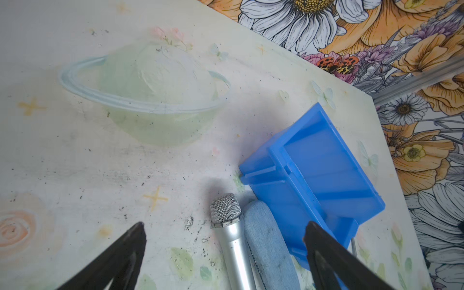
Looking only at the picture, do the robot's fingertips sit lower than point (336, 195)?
Yes.

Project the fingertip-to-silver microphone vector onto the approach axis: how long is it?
Roughly 9.9 cm.

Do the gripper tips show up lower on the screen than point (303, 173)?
Yes.

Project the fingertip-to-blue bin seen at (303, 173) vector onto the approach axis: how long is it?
Roughly 23.3 cm.

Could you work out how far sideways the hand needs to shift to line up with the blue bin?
17.5 cm right to line up with the blue bin.

